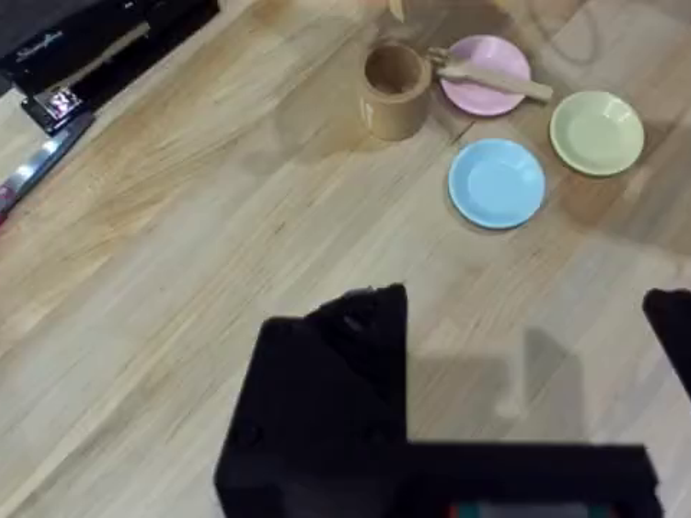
What's the minimum gripper opening that fits around the brown container located at (395, 78)? I need it in cm.
Around 5cm

longest dimension the brown container located at (395, 78)
I need it in cm.
Around 8cm

Work out how far the pink plate located at (488, 51) is from the camera's viewpoint. I need it in cm.
Around 46cm

